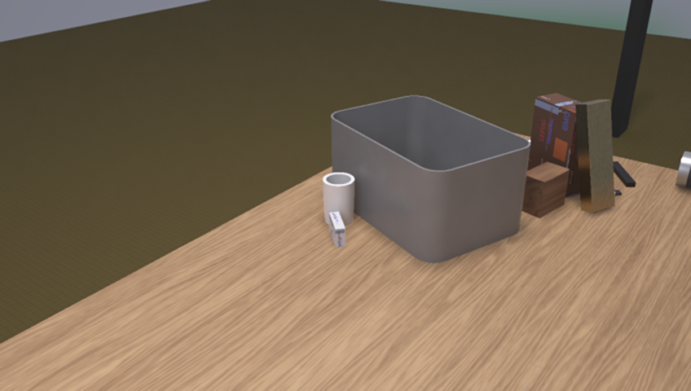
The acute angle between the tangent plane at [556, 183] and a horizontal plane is 90 deg.
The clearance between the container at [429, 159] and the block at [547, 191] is 3 cm.
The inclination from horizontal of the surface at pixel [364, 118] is 90 deg.
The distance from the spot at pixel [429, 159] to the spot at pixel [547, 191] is 22 cm.
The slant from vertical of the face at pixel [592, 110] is 16 deg.
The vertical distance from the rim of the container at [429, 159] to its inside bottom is 13 cm.
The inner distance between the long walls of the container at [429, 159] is 18 cm.
